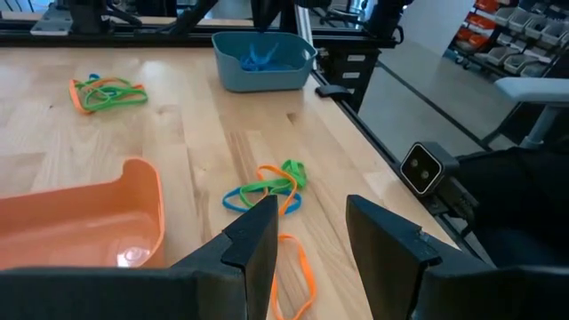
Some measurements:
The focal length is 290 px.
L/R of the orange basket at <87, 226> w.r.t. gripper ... left
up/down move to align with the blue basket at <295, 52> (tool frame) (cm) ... 6.4 up
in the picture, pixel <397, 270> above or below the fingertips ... below
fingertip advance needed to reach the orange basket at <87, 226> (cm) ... 10.7
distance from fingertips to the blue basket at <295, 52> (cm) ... 44.5
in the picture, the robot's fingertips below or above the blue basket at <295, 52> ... below
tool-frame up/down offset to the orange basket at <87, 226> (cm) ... 7.5 down
